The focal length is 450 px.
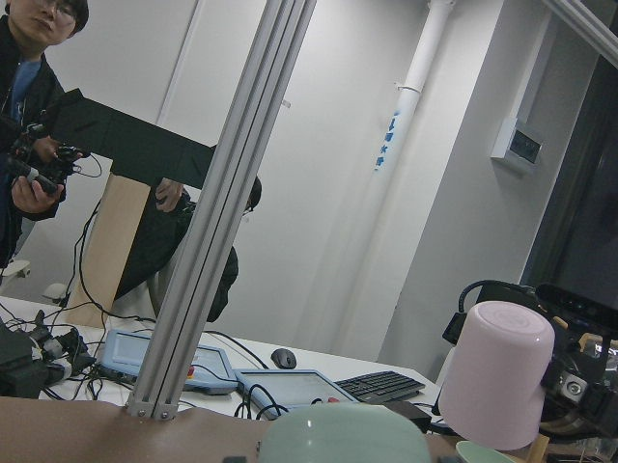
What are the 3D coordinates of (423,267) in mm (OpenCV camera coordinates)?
(644, 190, 2541)

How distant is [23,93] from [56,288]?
28.23 inches

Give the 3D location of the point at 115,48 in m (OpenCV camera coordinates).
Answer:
(-0.972, -0.931, 2.246)

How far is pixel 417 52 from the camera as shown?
2.73 meters

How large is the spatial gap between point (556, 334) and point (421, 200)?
2.22 m

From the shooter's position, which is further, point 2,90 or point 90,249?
point 2,90

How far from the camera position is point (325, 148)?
2.80m

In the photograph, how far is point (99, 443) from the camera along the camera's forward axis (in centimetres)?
54.1

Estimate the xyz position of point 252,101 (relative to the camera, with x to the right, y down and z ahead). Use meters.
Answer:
(-0.079, -0.184, 0.622)

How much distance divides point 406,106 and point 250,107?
2.28 meters

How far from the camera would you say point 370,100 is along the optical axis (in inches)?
113.39

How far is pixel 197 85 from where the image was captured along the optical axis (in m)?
2.44

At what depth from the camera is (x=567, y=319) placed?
1.299 feet

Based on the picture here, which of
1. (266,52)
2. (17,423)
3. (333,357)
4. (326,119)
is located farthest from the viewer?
(326,119)

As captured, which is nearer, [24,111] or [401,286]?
[24,111]

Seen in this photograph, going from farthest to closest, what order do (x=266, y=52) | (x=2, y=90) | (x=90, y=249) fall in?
(x=2, y=90), (x=90, y=249), (x=266, y=52)

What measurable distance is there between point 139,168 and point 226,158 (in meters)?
0.61

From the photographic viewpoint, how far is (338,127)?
2.82m

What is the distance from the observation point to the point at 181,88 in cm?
241.0

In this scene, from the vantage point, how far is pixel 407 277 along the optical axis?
2486 mm

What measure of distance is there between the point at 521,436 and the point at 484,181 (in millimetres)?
2550

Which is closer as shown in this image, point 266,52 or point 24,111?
point 266,52

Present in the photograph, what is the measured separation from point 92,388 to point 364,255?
2.09 meters
